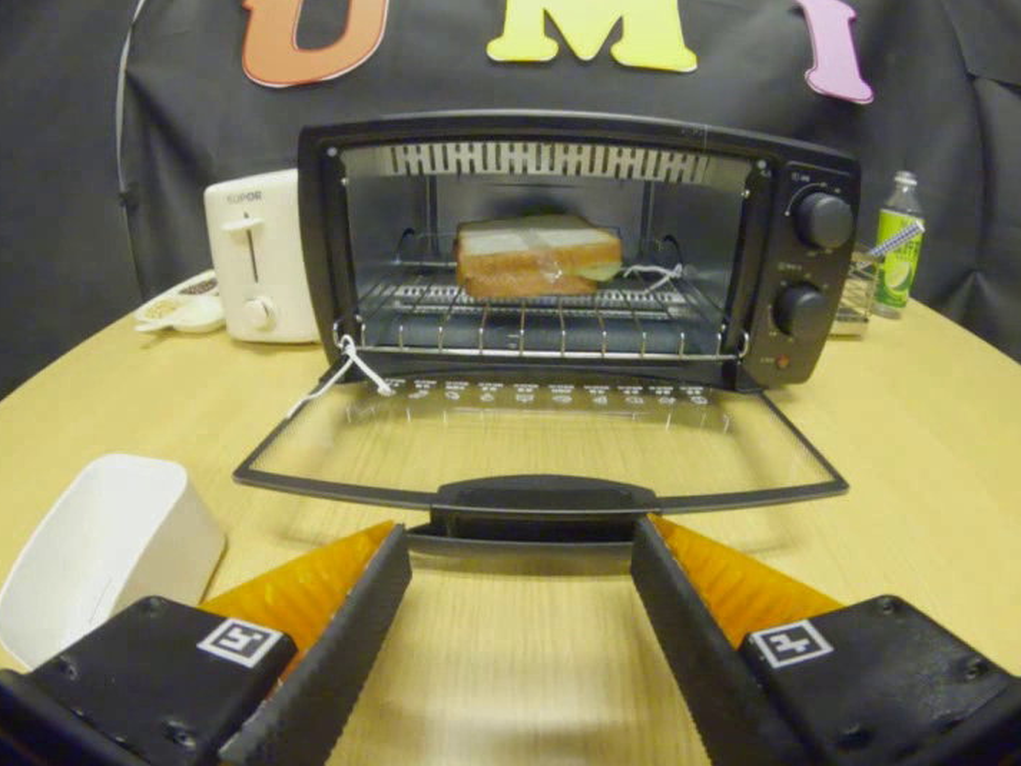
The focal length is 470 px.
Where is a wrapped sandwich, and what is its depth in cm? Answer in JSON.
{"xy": [539, 254], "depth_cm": 27.9}
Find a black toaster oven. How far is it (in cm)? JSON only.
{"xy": [811, 257], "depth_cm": 24.6}
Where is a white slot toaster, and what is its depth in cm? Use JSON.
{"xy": [257, 254], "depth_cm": 32.6}
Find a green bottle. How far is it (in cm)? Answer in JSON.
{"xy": [898, 245], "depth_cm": 34.0}
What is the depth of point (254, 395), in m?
0.31
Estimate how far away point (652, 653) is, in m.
0.14
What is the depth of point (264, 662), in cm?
5.8
